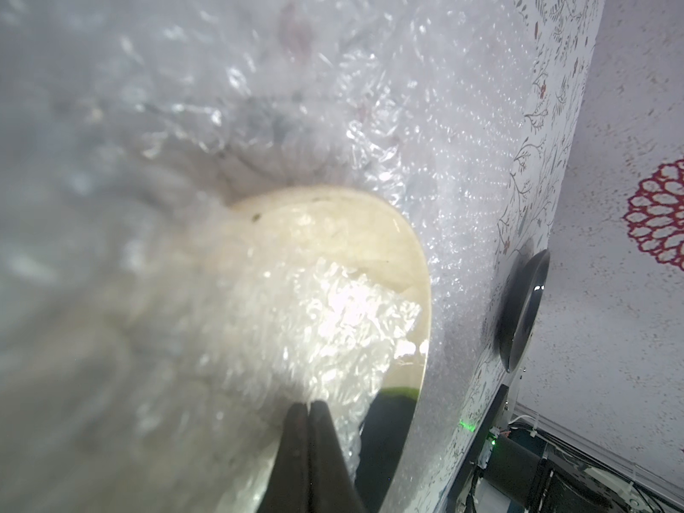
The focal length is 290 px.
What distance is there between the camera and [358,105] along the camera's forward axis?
86mm

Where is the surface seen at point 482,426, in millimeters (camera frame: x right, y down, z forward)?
(190, 215, 408)

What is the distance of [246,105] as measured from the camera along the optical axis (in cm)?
6.0

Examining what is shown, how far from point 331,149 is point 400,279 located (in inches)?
2.05

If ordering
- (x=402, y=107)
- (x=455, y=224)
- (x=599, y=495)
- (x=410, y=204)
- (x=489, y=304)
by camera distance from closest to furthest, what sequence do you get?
(x=402, y=107), (x=410, y=204), (x=455, y=224), (x=489, y=304), (x=599, y=495)

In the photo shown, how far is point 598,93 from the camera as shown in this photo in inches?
17.34

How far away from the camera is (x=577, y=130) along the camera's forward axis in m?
0.470

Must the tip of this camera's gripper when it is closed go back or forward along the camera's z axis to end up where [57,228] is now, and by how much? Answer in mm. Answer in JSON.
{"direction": "back", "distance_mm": 52}

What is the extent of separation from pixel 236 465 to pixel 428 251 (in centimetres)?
11.9

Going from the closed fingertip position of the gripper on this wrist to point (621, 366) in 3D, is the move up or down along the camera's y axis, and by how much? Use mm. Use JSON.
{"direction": "down", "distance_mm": 139}

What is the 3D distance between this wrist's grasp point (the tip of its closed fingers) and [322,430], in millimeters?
19

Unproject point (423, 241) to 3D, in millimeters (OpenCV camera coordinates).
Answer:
(39, -7, 143)

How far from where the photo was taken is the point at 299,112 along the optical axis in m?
0.070

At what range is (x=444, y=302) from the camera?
0.189 metres

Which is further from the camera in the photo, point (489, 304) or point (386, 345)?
point (489, 304)

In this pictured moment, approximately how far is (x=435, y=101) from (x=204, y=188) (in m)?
0.103

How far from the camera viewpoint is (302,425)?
0.081m

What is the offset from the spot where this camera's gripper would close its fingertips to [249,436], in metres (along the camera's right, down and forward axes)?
(-0.017, -0.004, -0.019)

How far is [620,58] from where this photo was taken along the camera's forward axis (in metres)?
0.420

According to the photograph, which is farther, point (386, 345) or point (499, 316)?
point (499, 316)

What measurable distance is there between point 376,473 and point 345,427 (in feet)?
0.129

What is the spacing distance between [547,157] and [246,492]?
15.38 inches

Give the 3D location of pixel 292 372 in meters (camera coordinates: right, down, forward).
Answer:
(-0.015, 0.032, 0.084)

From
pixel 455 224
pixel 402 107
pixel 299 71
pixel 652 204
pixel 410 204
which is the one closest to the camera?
pixel 299 71

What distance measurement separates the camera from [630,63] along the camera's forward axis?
41.9cm

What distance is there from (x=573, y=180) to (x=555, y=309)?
246 mm

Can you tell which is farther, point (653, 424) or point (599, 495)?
point (653, 424)
